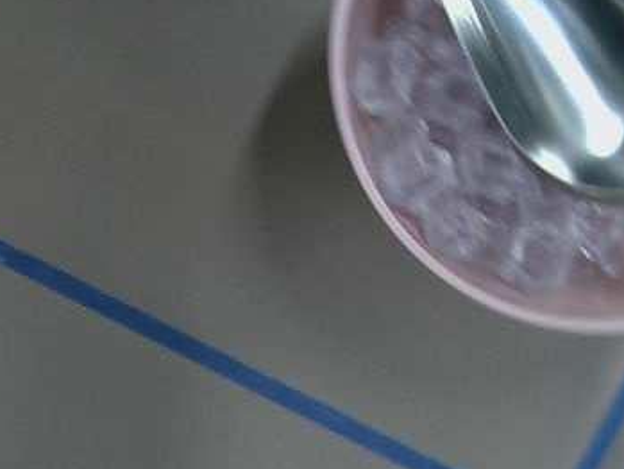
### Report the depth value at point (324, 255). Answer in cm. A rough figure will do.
38

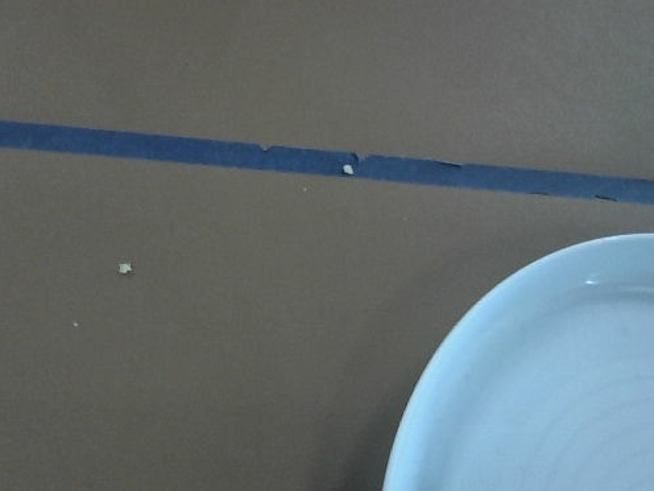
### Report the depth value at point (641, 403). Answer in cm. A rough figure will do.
18

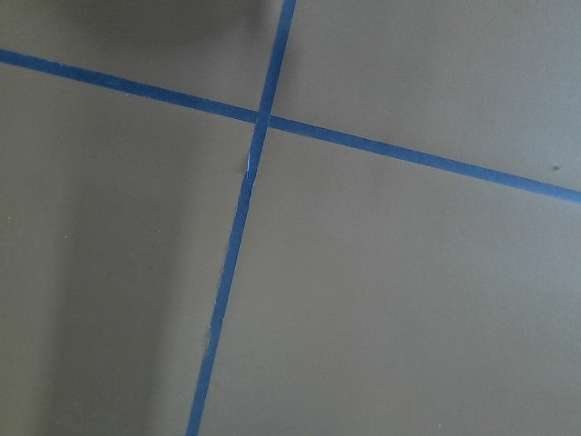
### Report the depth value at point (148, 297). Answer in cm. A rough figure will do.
34

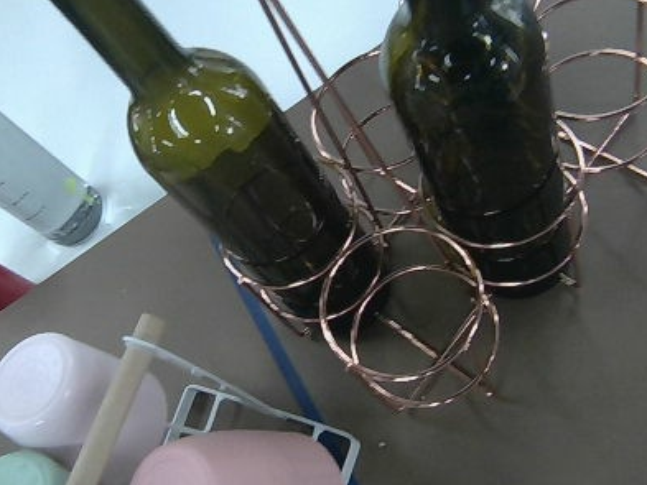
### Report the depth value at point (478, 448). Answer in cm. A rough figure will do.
47

